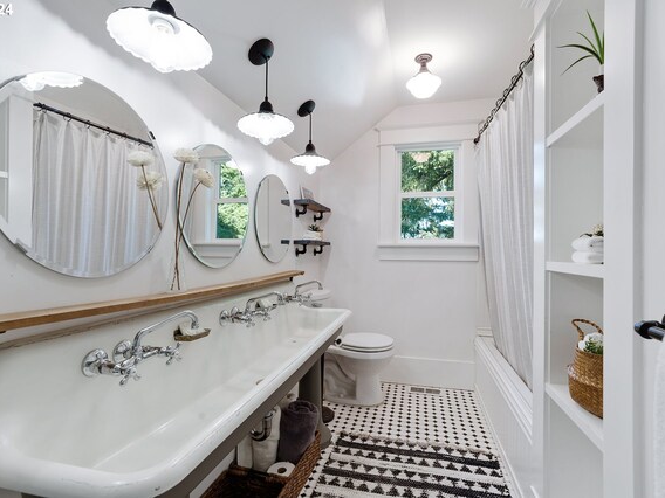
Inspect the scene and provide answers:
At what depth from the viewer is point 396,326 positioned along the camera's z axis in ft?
9.74

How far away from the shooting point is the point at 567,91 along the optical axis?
121 centimetres

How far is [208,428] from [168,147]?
1067 millimetres

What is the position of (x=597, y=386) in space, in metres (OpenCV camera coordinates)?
(0.82, 0.43, 0.96)

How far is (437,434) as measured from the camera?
2.10 metres

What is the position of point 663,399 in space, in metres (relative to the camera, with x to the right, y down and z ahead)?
(0.55, 0.25, 0.51)

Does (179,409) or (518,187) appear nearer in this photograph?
(179,409)

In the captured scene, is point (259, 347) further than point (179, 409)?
Yes

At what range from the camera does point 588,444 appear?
1.17 metres

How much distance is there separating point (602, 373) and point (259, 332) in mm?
1469

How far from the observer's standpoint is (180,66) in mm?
999

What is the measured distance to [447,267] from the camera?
9.36 feet

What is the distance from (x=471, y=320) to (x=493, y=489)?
138cm

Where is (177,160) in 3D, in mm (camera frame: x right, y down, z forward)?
(-650, -370, 1319)

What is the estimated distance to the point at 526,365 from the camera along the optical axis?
5.68ft

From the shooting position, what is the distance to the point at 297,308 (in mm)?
2207

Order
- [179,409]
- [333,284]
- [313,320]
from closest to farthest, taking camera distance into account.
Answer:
[179,409] < [313,320] < [333,284]

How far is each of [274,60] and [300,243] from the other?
1.30m

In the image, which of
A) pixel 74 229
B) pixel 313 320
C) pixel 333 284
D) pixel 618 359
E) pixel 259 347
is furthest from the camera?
pixel 333 284

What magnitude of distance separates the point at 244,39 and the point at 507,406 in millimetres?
2328

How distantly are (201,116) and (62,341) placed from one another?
109 centimetres

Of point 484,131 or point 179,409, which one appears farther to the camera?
point 484,131

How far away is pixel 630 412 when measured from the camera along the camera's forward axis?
72cm
